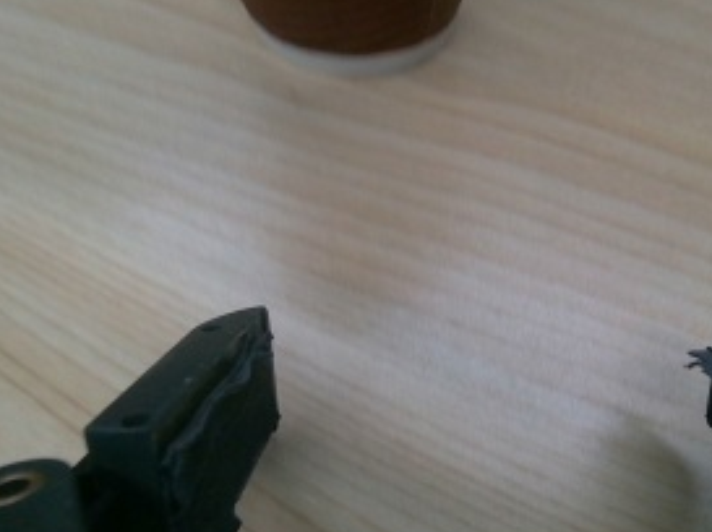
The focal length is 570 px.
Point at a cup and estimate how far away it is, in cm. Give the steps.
Location: (363, 27)
Edge pixels: (262, 27), (449, 27)
Apparent size = 449 - 262 = 187 px
True size ≈ 5.0 cm
Distance from the camera = focal length * true size / apparent size = 570 * 5.0 / 187 = 15.2 cm
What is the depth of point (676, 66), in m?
0.168
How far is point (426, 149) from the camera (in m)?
0.143
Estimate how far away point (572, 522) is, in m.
0.099
